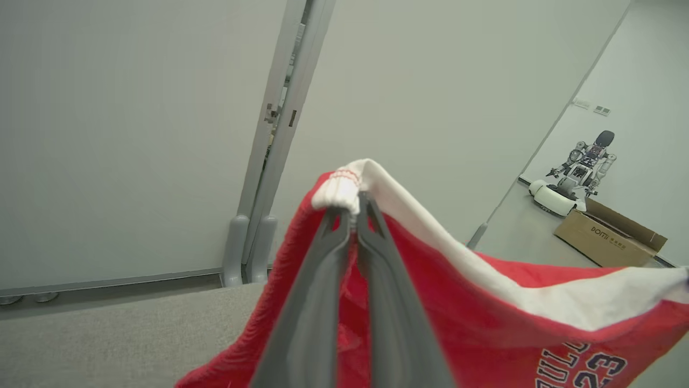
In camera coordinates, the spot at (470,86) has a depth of 71 centimeters.
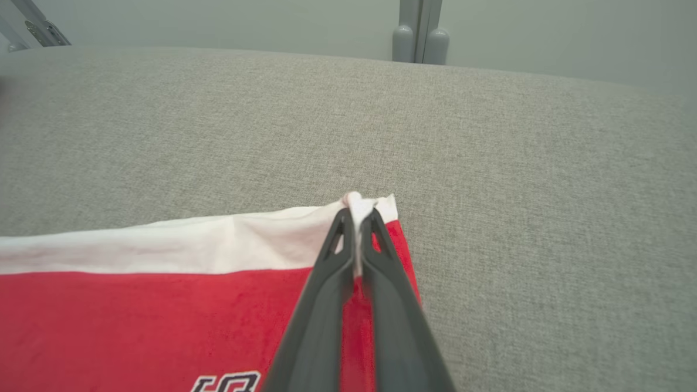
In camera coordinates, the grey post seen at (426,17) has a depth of 52 centimeters.
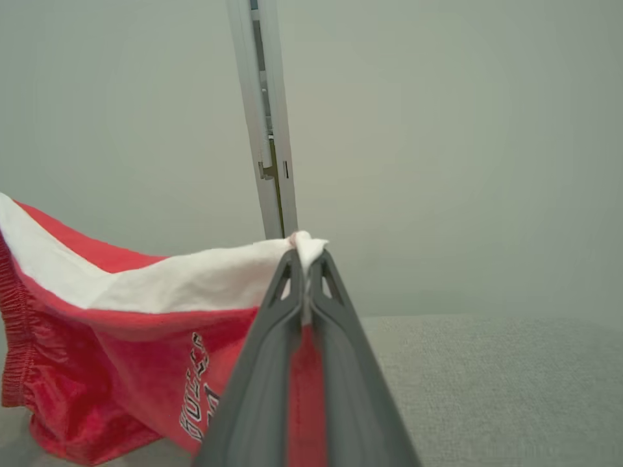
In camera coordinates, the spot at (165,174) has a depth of 65 centimeters.
